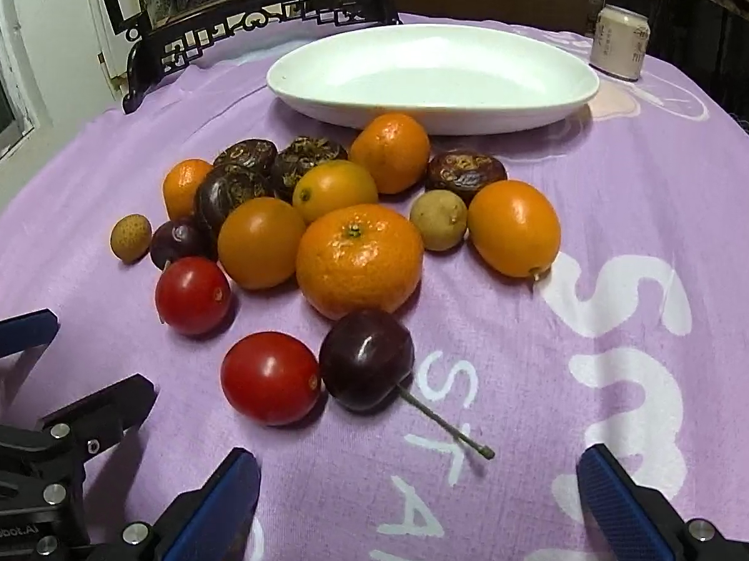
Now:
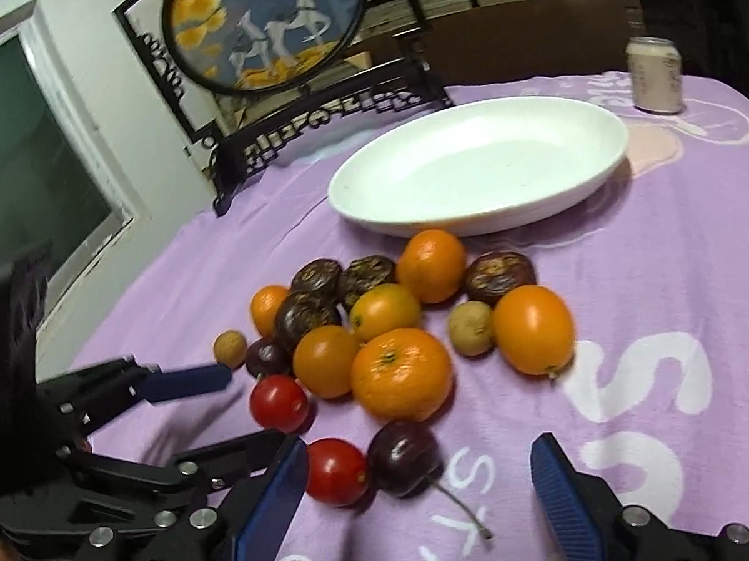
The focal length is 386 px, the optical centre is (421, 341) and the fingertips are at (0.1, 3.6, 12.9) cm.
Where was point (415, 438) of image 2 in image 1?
[388, 332]
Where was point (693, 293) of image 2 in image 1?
[663, 227]
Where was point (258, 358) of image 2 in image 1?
[169, 239]
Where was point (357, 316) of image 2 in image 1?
[305, 189]
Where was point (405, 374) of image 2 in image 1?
[375, 251]
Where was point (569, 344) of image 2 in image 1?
[556, 247]
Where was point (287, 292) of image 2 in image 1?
[211, 167]
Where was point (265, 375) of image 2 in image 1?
[176, 259]
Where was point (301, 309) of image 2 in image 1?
[230, 182]
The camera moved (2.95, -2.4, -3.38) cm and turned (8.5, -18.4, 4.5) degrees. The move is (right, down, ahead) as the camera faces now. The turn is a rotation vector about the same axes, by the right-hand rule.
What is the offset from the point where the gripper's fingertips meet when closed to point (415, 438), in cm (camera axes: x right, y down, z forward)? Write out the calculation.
In image 1: (388, 332)
Lens distortion: small
Without the rotation = (388, 332) rotated by (-8.5, 18.4, -4.5) degrees = (516, 388)
Parallax in x = 516 - 415 = 101 px
Pixels from centre = 516 - 421 = 95 px
Depth = (focal length · move right - pixels from centre · move ahead) / parallax = (386 · 2.95 - 95 · (-3.38)) / 101 = (1138.7 - (-321.1)) / 101 = 1459.8 / 101 = 14.5 cm
Right of the camera = (x - centre x) · depth / focal length = (415 - 421) · 14.5 / 386 = -0.2 cm
Down from the camera = (y - centre y) · depth / focal length = (438 - 341) · 14.5 / 386 = 3.6 cm
From the fingertips = (right, down, depth) - fingertips = (-0.2, 3.6, 14.5) - (0.1, 3.6, 12.9) = (-0.3, 0.0, 1.6) cm
Between the fingers? no
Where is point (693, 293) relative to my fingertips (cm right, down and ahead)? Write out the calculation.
In image 1: (663, 227)
Lens distortion: noticeable, but triangulation still works here
Without the rotation = (663, 227) rotated by (-8.5, 18.4, -4.5) degrees = (859, 233)
Parallax in x = 859 - 693 = 166 px
Pixels from centre = 859 - 421 = 438 px
Depth = (focal length · move right - pixels from centre · move ahead) / parallax = (386 · 2.95 - 438 · (-3.38)) / 166 = (1138.7 - (-1480.44)) / 166 = 2619.14 / 166 = 15.8 cm
Right of the camera ≈ 13.7 cm
Down from the camera ≈ -2.4 cm
From the fingertips = (right, down, depth) - fingertips = (13.7, -2.4, 15.8) - (0.1, 3.6, 12.9) = (13.6, -6.0, 2.9) cm
Between the fingers? no
